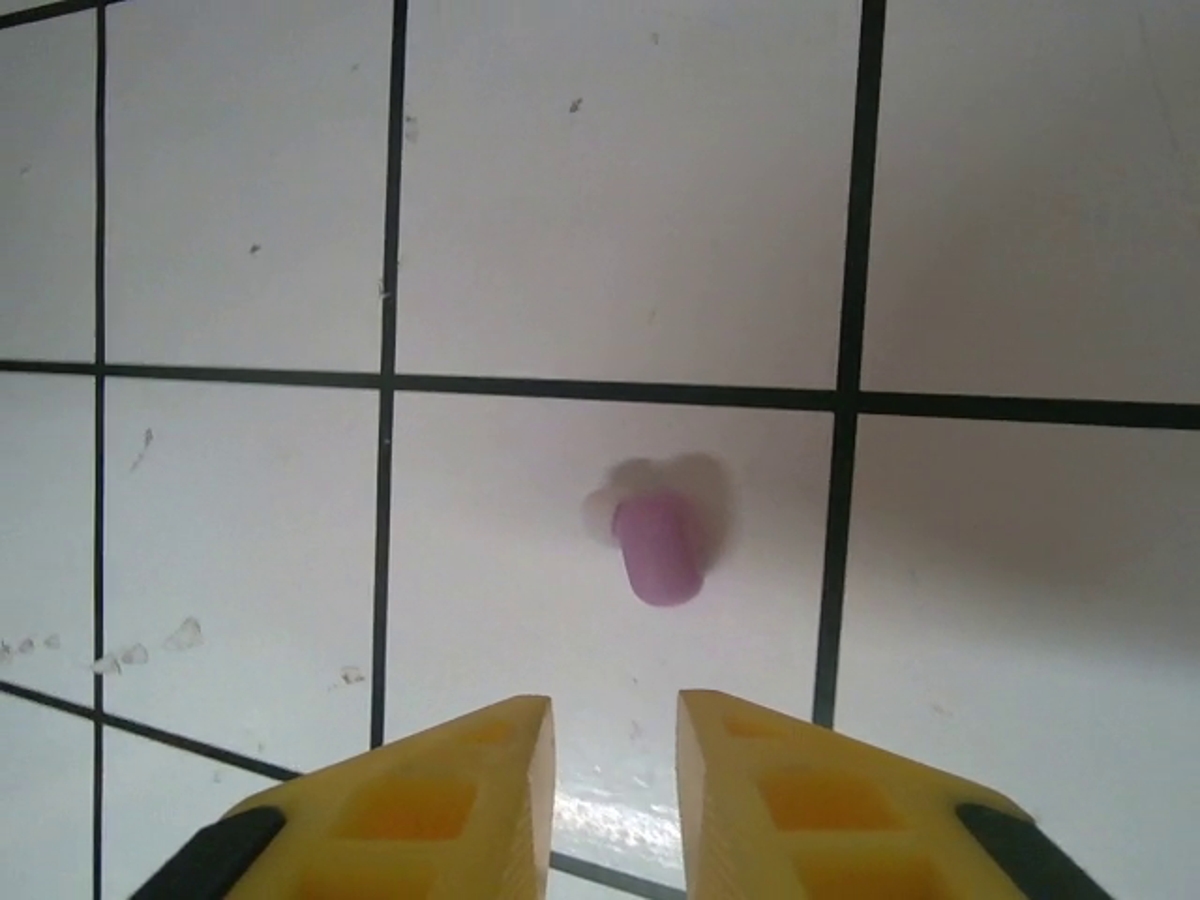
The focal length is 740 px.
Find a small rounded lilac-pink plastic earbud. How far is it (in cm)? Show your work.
Position in the image: (647, 524)
Opposite edges: (636, 495), (654, 604)
Size in the image = sqrt((654 - 636)^2 + (604 - 495)^2) = 110 px
Physical size: about 2.2 cm
Depth = focal length * physical size / size in the image = 740 * 2.2 / 110 = 14.8 cm
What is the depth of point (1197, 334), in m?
0.11
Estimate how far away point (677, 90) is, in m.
0.14
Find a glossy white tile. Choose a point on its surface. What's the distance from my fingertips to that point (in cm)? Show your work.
Where the fingertips would meet: pixel (615, 731), depth: about 9.3 cm
Glossy white tile: pixel (239, 529), depth: about 18.8 cm
Forward = object depth - fingertip depth = 18.8 - 9.3 = 9.5 cm
Right of the fingertips: about -9.4 cm
Down from the fingertips: about -1.6 cm
Total distance = sqrt(forward^2 + right^2 + down^2) = sqrt(9.5^2 + (-9.4)^2 + (-1.6)^2) = 13.5 cm
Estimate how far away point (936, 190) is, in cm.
12.3
